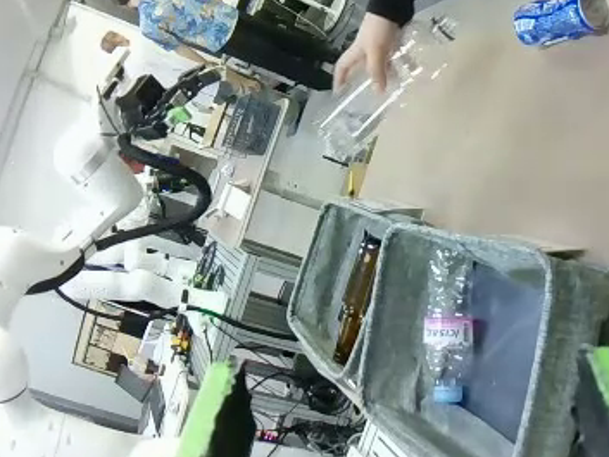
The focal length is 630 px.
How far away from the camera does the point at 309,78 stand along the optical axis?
455.9 cm

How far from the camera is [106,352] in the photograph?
336.9 centimetres

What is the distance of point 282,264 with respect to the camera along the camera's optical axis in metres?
2.937

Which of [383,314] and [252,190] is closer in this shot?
[383,314]

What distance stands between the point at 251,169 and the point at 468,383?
5.957 feet

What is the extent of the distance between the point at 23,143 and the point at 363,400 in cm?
574.5

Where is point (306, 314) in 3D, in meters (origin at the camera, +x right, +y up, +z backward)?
(0.001, -0.145, -1.046)

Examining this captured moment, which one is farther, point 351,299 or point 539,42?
point 351,299

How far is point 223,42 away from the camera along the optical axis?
435.2 cm

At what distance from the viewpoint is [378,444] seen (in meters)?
1.067

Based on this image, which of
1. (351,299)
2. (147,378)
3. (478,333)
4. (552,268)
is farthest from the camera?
(147,378)

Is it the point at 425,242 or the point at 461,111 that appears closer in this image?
the point at 425,242

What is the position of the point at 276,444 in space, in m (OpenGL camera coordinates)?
(-0.140, -0.940, -2.628)

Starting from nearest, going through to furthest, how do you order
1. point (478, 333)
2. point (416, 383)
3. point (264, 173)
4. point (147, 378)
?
point (478, 333)
point (416, 383)
point (264, 173)
point (147, 378)

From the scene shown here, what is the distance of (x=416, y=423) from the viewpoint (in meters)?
0.664

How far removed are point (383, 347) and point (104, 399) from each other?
6093 mm

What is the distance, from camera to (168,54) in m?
4.952

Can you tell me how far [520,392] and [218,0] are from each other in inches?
171.93

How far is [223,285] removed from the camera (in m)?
2.481

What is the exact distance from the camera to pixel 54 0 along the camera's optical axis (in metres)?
5.446

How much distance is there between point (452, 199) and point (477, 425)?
31.7cm

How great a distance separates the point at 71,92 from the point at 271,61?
2.361 m

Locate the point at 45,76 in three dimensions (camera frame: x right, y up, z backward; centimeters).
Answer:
(-254.4, 141.0, -559.0)
